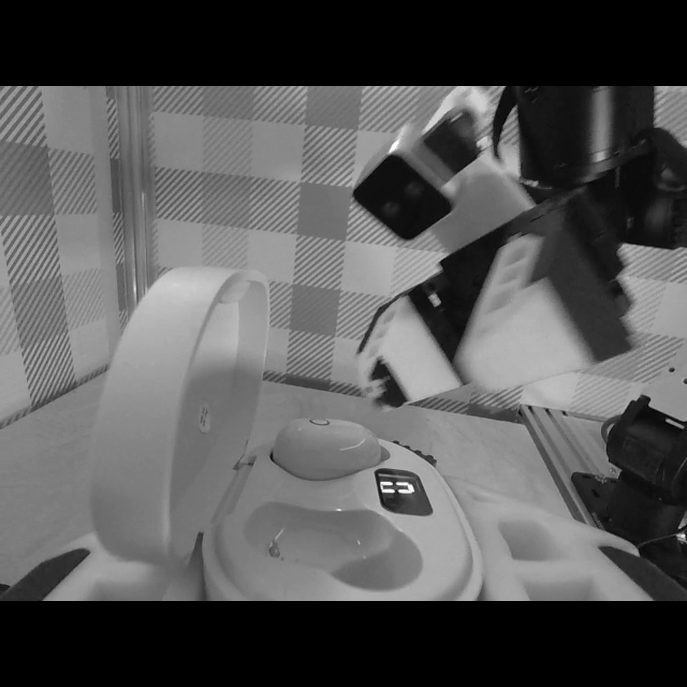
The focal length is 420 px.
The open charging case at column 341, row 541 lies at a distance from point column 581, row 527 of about 39 mm.
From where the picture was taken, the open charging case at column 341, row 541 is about 63 mm away.
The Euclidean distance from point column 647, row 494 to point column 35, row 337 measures 787 mm.
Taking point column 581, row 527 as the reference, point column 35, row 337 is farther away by 530 mm.
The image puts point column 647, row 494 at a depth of 429 mm.
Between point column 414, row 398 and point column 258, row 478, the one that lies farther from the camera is point column 414, row 398.
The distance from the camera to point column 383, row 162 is 192 mm.
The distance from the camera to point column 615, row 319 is 151 mm.
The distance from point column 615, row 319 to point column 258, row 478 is 141 mm.
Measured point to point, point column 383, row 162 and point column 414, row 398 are 111 mm apart.
